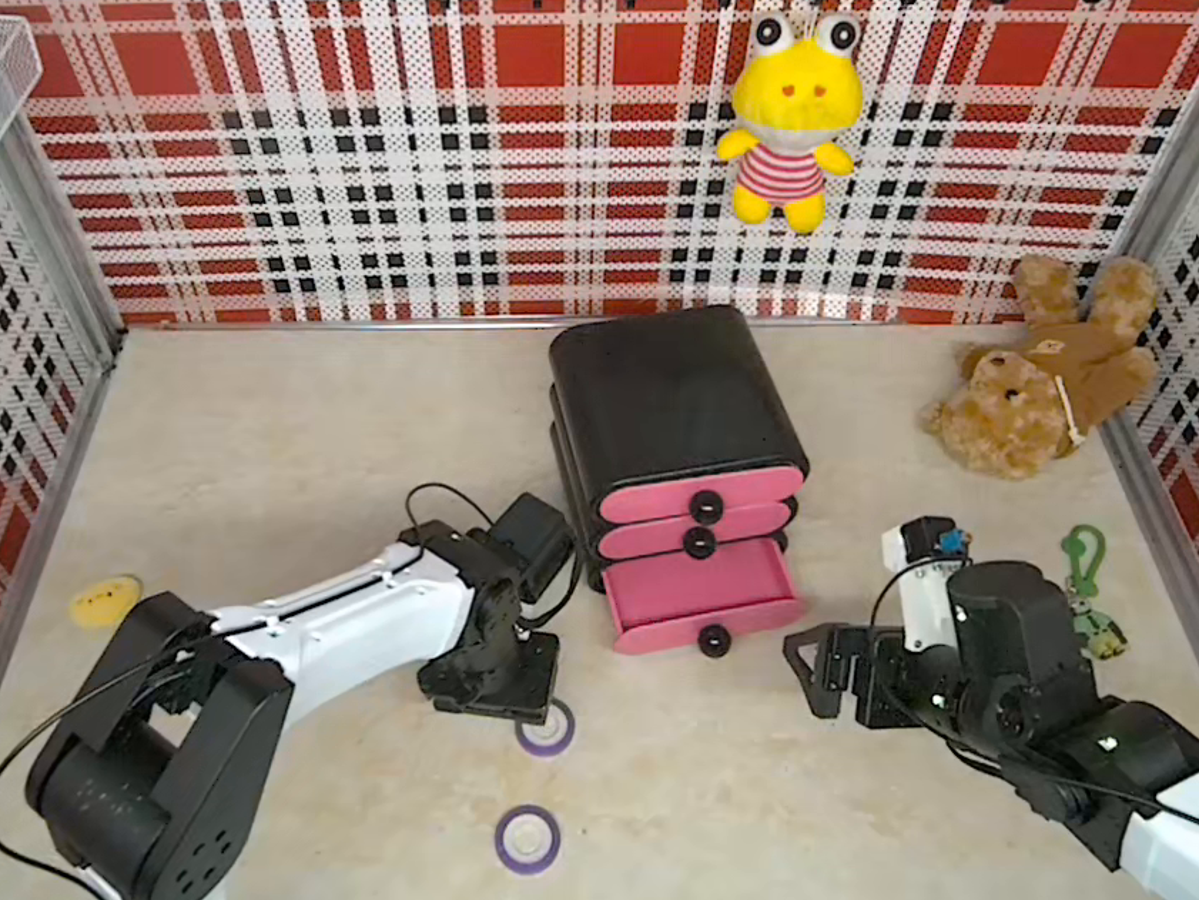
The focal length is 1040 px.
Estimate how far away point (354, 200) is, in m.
1.158
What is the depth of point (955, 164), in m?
1.126
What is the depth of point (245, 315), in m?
1.248
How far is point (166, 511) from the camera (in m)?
1.081
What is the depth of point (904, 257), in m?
1.228
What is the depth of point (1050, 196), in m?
1.149
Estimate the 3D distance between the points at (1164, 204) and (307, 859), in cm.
106.1
